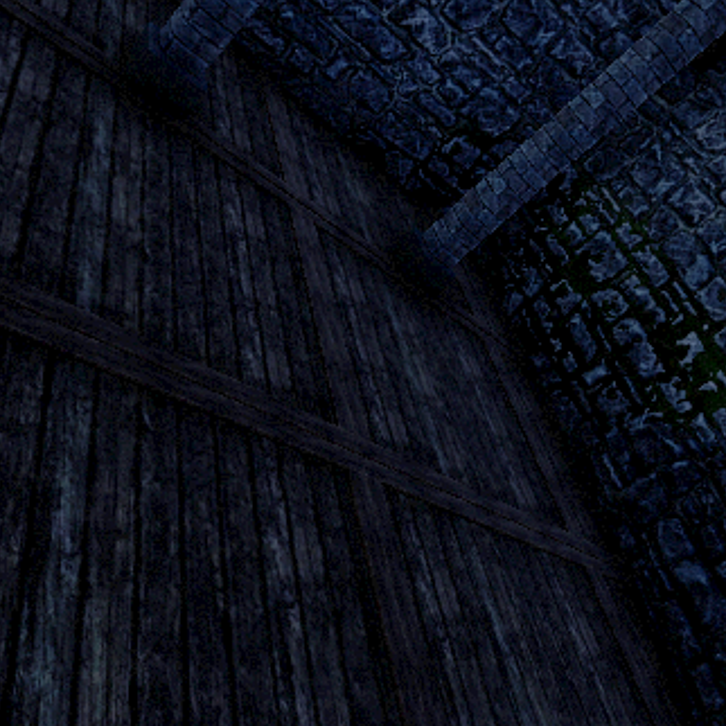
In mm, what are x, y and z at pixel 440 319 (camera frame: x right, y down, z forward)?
(875, -488, 7881)

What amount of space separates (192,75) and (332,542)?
3952 mm

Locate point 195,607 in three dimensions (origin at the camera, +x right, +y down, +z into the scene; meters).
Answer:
(-0.71, 1.04, 3.14)

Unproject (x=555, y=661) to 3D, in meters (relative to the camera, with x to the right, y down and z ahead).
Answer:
(1.38, 2.11, 5.07)

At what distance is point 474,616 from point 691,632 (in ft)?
9.91

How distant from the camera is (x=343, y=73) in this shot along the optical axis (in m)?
8.95

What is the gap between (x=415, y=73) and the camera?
9118mm

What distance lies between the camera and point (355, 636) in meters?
3.74

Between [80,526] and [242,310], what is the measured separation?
7.34ft

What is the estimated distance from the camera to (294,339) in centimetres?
522

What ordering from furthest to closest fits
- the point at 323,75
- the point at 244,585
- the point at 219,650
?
the point at 323,75, the point at 244,585, the point at 219,650

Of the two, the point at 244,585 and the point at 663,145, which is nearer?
the point at 244,585

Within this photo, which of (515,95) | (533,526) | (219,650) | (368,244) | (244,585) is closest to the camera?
(219,650)

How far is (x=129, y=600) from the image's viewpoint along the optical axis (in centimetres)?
293

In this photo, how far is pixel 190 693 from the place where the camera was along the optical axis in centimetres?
288

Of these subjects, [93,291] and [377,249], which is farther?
[377,249]

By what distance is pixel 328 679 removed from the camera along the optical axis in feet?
11.2

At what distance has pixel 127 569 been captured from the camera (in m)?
3.02

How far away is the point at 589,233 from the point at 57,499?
27.0 ft

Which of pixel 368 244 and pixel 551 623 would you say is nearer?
pixel 551 623

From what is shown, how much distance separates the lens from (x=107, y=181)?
186 inches

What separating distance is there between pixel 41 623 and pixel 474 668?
8.65 ft

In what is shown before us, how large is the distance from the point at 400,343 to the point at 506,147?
4.89 m
